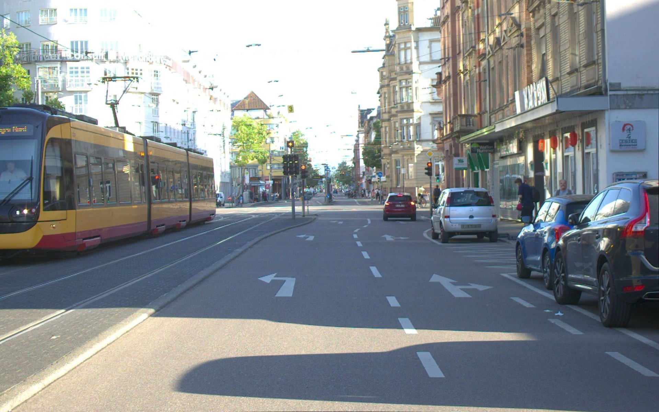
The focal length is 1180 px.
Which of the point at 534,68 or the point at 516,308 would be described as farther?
the point at 534,68

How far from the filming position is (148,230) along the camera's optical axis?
35.4m

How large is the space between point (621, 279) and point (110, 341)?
5667mm

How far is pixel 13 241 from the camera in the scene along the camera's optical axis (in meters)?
25.1

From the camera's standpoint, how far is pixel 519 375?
1048 centimetres

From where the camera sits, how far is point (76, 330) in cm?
1394

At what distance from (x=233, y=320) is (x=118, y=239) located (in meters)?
15.9

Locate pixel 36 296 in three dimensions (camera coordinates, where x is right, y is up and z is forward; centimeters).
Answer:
(-467, -150, 1888)

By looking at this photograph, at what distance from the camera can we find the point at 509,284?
20728mm

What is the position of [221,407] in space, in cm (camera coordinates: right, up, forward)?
(-81, -157, 907)

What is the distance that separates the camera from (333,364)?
1116 centimetres

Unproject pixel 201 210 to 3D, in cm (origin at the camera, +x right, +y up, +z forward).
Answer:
(-527, -39, 4944)

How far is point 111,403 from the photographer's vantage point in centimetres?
921

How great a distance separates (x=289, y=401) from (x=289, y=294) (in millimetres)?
9409

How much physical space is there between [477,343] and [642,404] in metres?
3.75

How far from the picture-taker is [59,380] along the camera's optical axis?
10.2m

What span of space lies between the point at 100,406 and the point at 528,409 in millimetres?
3286

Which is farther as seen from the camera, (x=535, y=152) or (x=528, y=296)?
(x=535, y=152)

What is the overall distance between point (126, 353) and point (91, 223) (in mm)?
15793

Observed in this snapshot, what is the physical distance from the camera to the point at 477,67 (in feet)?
208

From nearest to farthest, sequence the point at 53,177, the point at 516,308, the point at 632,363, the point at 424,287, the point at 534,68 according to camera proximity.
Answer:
the point at 632,363, the point at 516,308, the point at 424,287, the point at 53,177, the point at 534,68

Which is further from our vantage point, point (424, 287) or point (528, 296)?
point (424, 287)

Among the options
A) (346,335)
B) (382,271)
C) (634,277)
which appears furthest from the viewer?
(382,271)
